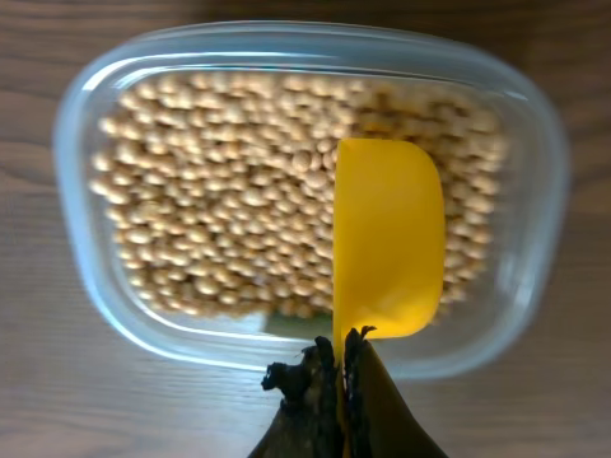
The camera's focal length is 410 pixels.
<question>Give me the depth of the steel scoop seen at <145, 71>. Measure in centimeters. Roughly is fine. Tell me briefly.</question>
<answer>I don't see a steel scoop.</answer>
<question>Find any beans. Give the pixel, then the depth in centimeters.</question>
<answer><217, 202>, 16cm</answer>
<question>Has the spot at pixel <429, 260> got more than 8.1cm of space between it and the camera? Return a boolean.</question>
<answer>true</answer>
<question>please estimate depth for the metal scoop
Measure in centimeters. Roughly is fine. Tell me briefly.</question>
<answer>I don't see any metal scoop in this image.</answer>
